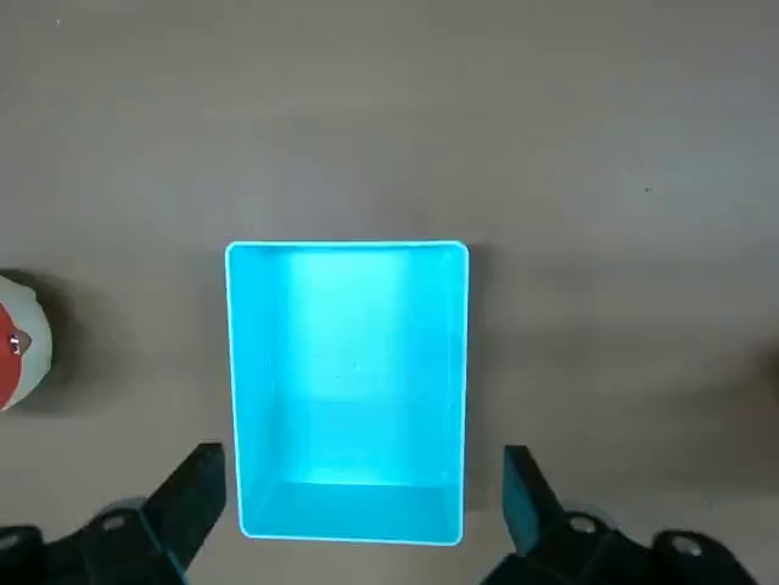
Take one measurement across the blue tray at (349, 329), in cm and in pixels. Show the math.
Real size: about 33.8 cm
Edges: (346, 243), (346, 540)
Size in the image = 540 - 243 = 297 px
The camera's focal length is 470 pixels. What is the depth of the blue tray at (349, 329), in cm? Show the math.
Depth = focal length * real size / size in the image = 470 * 33.8 / 297 = 53.5 cm
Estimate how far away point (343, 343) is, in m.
0.58
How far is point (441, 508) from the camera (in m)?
0.56
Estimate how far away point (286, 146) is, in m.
0.55
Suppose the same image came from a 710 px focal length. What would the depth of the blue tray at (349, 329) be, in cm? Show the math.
Depth = focal length * real size / size in the image = 710 * 33.8 / 297 = 80.8 cm
